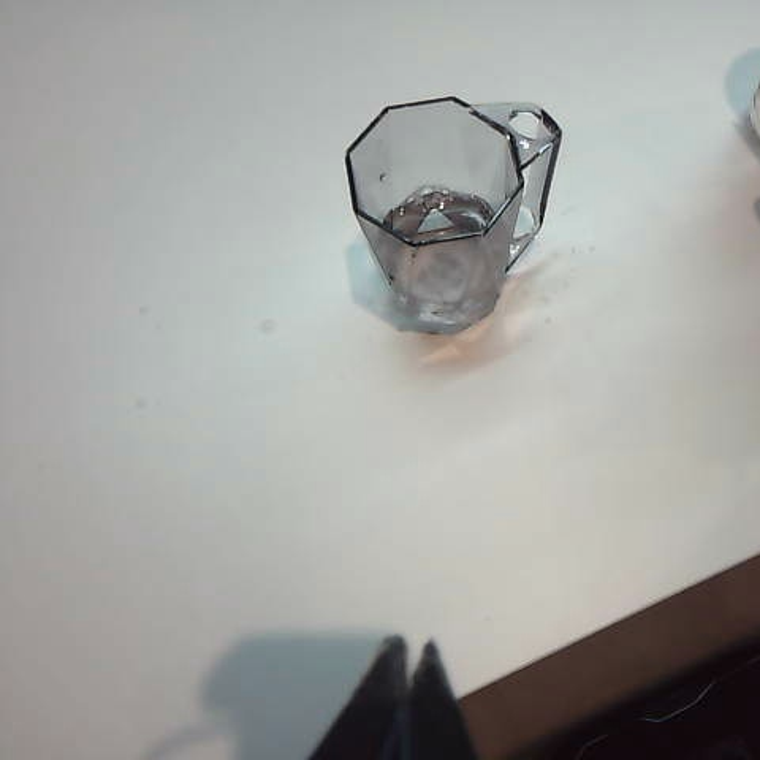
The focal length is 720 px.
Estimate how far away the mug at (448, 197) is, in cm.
38.0
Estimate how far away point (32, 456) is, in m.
0.381
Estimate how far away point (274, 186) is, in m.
0.443
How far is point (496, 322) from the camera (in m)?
0.408
